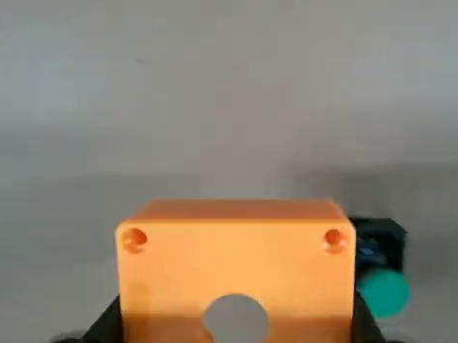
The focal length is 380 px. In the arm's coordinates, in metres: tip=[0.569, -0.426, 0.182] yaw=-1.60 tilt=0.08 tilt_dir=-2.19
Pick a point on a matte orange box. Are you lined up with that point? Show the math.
Matte orange box: pixel (238, 274)
Spot straight below the gripper: (243, 299)
Gap right in the picture ~ -0.001 m
Gap up in the picture ~ 0.025 m
Picture right, in the arm's axes = (cos(yaw), sin(yaw)) = (cos(-1.60), sin(-1.60)) = (-0.029, -1.000)
Picture up, in the arm's axes = (-sin(yaw), cos(yaw)) = (1.000, -0.029)
Move = gap right * picture right + gap up * picture up = -0.001 * (-0.029, -1.000) + 0.025 * (1.000, -0.029) = (0.025, 0.000) m
Target = tip + move = (0.569, -0.426) + (0.025, 0.000) = (0.594, -0.426) m
Distance to move = sqrt(0.025**2 + 0.000**2) = 0.025 m
Lined up (within 0.02 m)? 0.025 >= 0.02, so no
